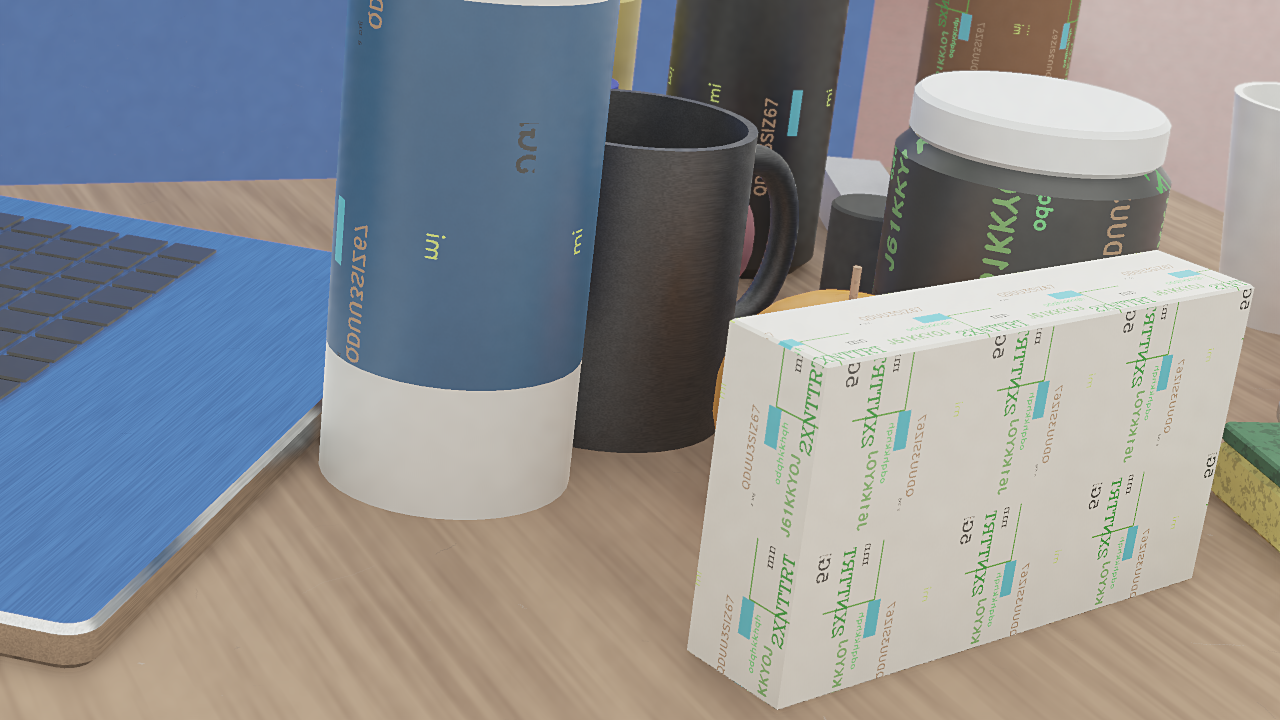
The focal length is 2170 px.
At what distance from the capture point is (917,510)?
1.793 feet

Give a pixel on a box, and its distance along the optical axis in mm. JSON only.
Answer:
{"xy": [958, 466], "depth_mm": 551}

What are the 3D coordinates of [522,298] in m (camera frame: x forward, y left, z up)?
(0.606, 0.033, 0.017)

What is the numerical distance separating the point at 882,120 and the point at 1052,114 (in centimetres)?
337.5

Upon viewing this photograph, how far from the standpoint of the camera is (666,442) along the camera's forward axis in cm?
69.0

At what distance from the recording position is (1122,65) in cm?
478.2

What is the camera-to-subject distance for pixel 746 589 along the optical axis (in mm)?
540

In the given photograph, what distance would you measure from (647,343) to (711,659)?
0.146 m

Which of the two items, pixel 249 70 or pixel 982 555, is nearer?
pixel 982 555

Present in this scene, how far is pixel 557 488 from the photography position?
0.645 m

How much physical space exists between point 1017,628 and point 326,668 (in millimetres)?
189

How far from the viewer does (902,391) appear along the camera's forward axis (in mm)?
527

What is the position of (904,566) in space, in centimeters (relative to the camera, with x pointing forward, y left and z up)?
(55.1, -6.7, -5.2)

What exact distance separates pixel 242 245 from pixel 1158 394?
36.0 centimetres

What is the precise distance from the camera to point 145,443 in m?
0.622

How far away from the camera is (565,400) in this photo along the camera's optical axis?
2.083 ft

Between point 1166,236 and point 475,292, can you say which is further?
point 1166,236
